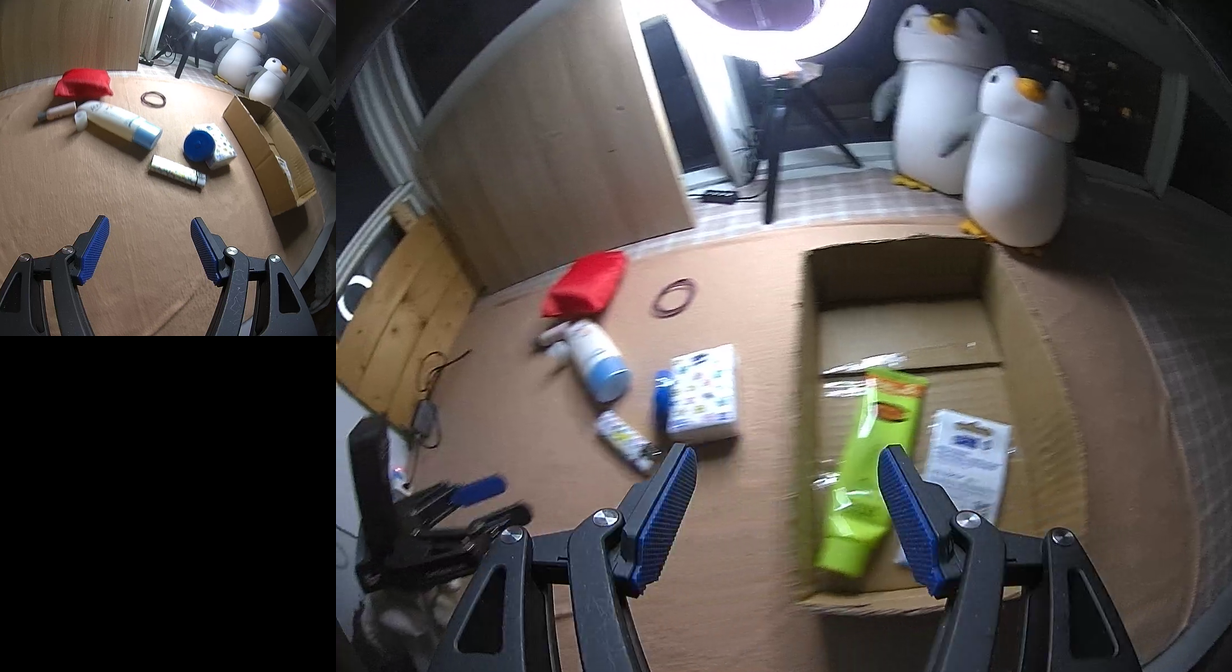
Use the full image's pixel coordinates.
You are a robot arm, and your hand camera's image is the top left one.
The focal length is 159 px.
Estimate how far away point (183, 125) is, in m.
0.279
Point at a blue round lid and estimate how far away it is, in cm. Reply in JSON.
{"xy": [199, 146], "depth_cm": 22.5}
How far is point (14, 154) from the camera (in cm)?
18.2
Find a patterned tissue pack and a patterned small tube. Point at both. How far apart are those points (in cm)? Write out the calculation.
Patterned tissue pack: pixel (219, 144), depth ≈ 23.4 cm
Patterned small tube: pixel (175, 172), depth ≈ 21.2 cm
Gap in the image plane ≈ 9.0 cm
Depth gap = 23.4 - 21.2 = 2.2 cm
Straight-line distance = √(gap in the image plane² + depth gap²) = √(9.0² + 2.2²) = 9.3 cm
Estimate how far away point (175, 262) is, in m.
0.166
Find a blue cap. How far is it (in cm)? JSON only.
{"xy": [147, 134], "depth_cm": 21.3}
